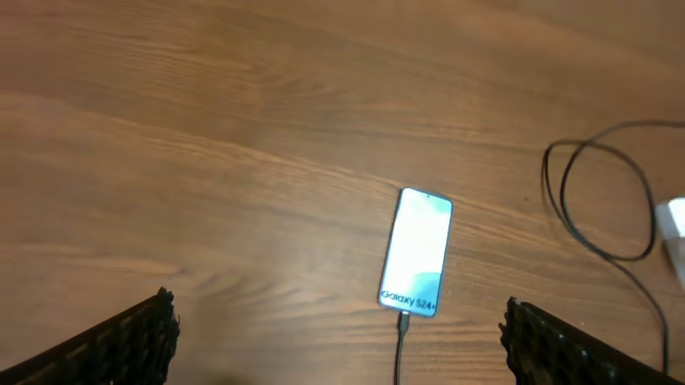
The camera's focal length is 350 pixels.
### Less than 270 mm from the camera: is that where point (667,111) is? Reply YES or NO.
NO.

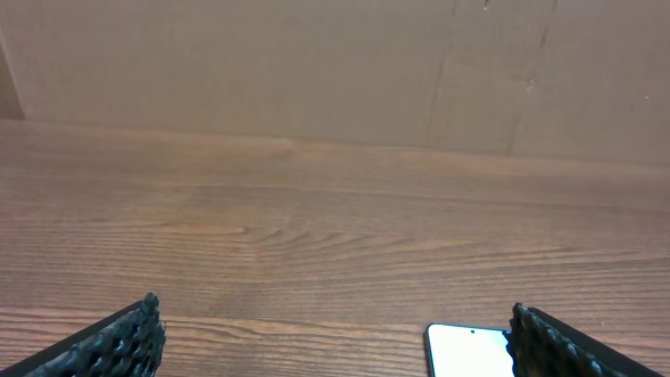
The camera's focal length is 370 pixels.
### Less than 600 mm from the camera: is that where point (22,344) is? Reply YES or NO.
YES.

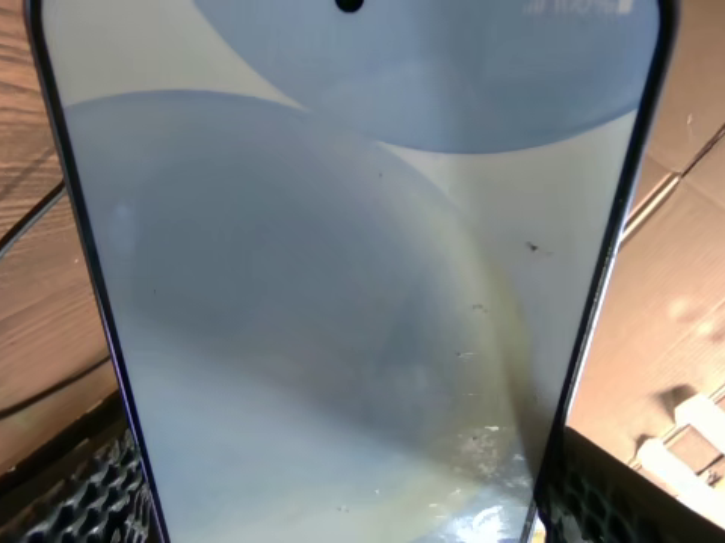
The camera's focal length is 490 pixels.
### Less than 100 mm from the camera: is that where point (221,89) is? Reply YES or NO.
YES.

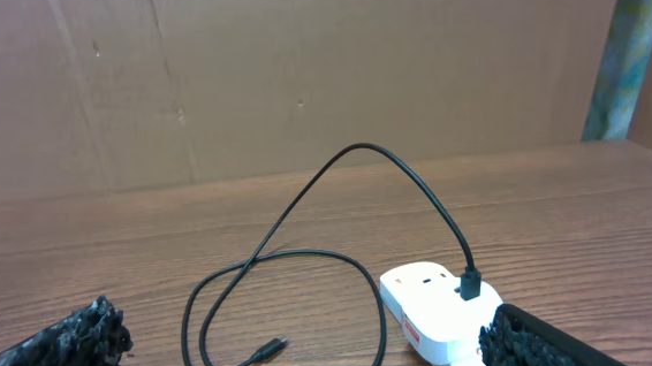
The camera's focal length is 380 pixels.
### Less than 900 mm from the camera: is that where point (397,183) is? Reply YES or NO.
YES.

